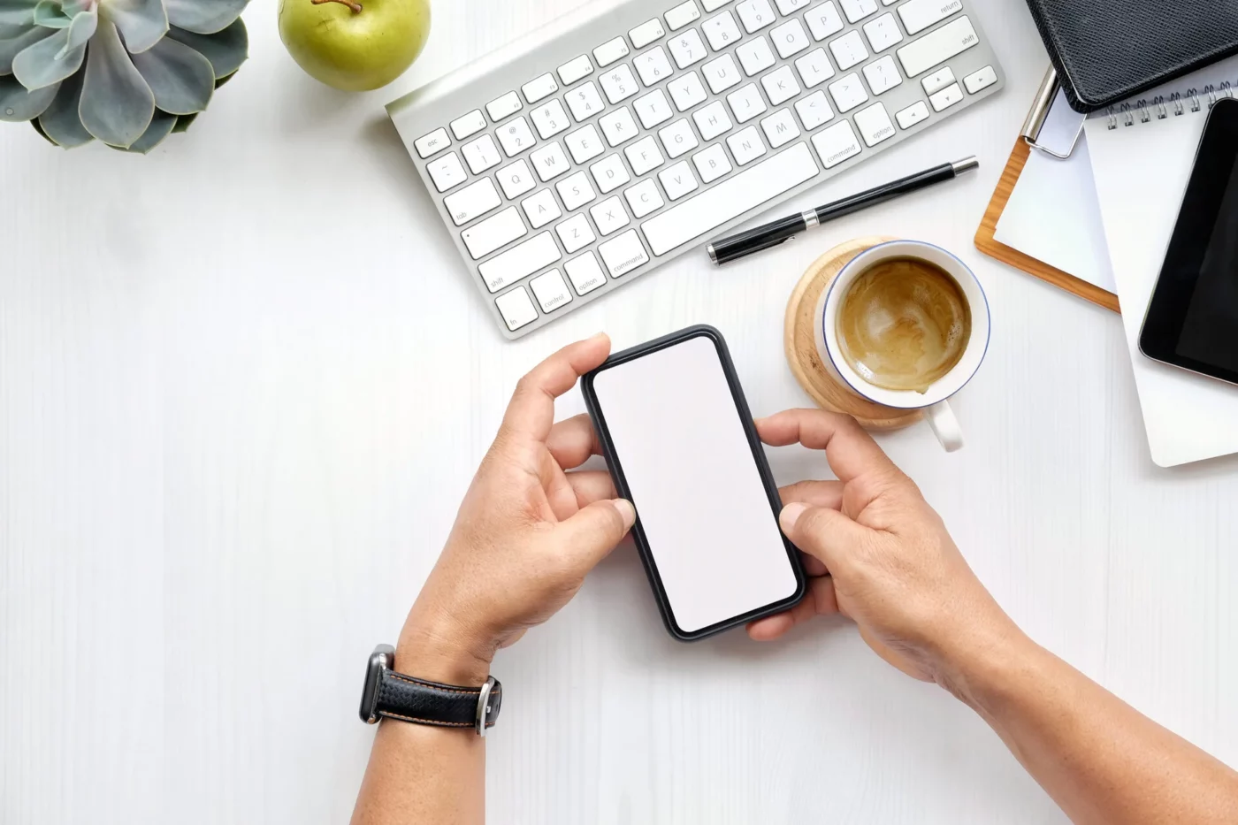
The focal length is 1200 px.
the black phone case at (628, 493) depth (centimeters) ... 56
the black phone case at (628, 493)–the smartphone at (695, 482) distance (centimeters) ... 3
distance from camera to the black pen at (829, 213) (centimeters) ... 57
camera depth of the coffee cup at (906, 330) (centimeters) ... 54
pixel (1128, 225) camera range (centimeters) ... 56
